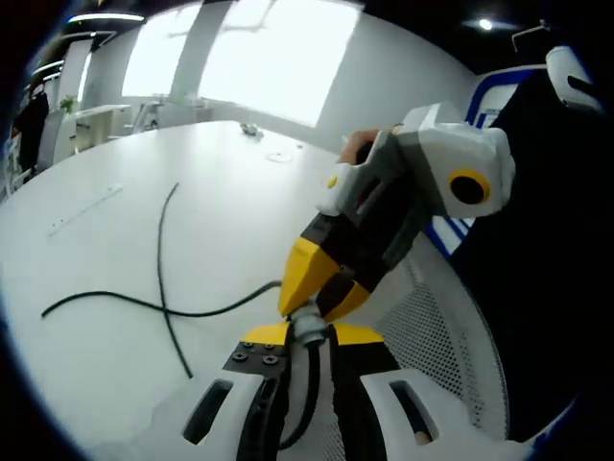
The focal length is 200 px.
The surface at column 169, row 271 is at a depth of 29.1 centimetres.
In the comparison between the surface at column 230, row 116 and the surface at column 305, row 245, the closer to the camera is the surface at column 305, row 245.
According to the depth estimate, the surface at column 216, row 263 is 35.2 centimetres from the camera.
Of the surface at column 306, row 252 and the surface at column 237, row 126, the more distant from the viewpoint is the surface at column 237, row 126.
